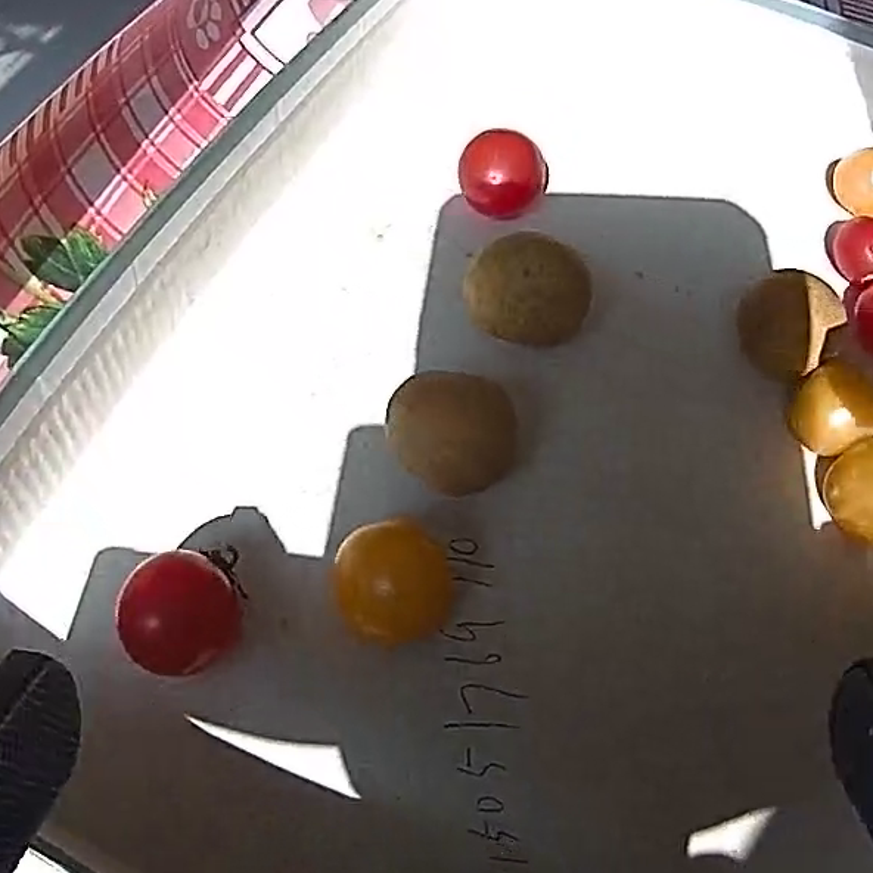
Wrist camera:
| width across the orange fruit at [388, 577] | 0.8 inches |
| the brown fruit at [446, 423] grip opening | 1.0 inches |
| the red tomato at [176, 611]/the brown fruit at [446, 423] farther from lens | the brown fruit |
